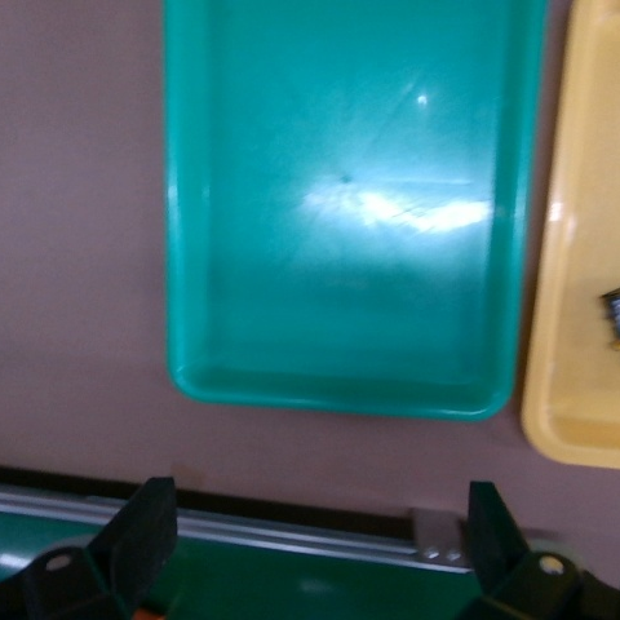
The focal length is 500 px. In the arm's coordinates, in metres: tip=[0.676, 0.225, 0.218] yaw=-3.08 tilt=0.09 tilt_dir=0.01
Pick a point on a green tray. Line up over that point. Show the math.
Green tray: at (345, 194)
Going straight down, the gripper lands at: (369, 359)
Offset right in the picture ≈ -0.016 m
Offset up in the picture ≈ 0.122 m
Picture right, in the arm's axes = (cos(yaw), sin(yaw)) = (cos(-3.08), sin(-3.08)) = (-0.998, -0.062)
Picture up, in the arm's axes = (-sin(yaw), cos(yaw)) = (0.062, -0.998)
Move = offset right × picture right + offset up × picture up = -0.016 × (-0.998, -0.062) + 0.122 × (0.062, -0.998) = (0.024, -0.121) m
Target = tip + move = (0.676, 0.225) + (0.024, -0.121) = (0.700, 0.104) m
Length of the move = √(0.024² + (-0.121)²) = 0.123 m
Lined up already (within 0.02 m)? 0.123 ≥ 0.02, so no
